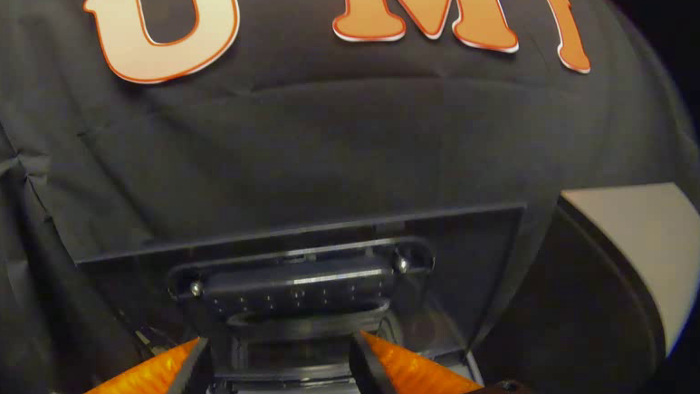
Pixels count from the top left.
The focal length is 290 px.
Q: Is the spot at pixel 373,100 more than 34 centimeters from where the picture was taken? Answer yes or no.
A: Yes.
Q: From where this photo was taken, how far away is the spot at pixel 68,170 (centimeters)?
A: Depth: 41.7 centimeters.
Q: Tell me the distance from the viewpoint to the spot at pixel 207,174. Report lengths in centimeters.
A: About 53.7 centimeters from the camera.
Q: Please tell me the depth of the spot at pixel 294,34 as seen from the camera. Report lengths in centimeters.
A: It's 41.7 centimeters away.
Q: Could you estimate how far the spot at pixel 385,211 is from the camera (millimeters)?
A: 621 millimeters or so.
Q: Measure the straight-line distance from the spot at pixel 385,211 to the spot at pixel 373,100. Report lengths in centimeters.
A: Around 26.2 centimeters, point to point.
